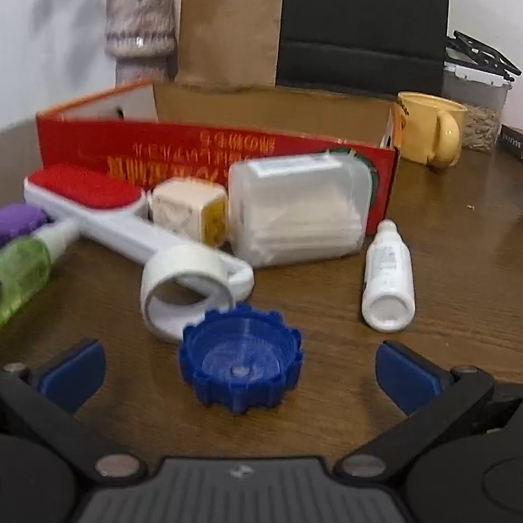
Q: Which direction word would guide someone correctly about where the blue lid @ (240, 359) is relative to the small white bottle @ (387, 306), right or left? Return JSON.
A: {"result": "left"}
Q: With x increasing to the right across the image, is the x-coordinate of the blue lid @ (240, 359) greater than that of the purple lid @ (11, 222)? Return JSON.
A: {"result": "yes"}
Q: Judging sizes from this photo as if everything were the same distance away, would you overestimate or underestimate the size of the blue lid @ (240, 359) relative to the purple lid @ (11, 222)? Return JSON.
A: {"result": "overestimate"}
Q: The arm nudges the green bottle @ (23, 263) directly toward the small white bottle @ (387, 306). In which image direction does the green bottle @ (23, 263) move, right or left? Return JSON.
A: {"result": "right"}
Q: Would the small white bottle @ (387, 306) have a bigger row number than the purple lid @ (11, 222) in an image array where row 0 is the top? Return JSON.
A: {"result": "yes"}
